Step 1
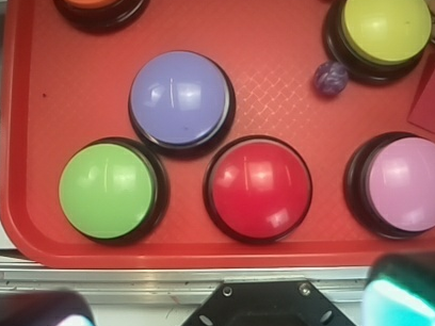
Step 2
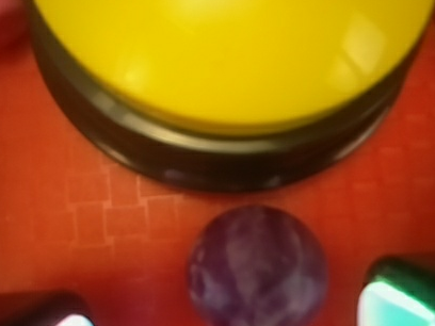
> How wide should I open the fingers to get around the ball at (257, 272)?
2.5cm
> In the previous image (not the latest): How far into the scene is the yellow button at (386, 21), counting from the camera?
26.0cm
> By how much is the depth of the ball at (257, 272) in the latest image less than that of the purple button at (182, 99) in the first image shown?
20.3cm
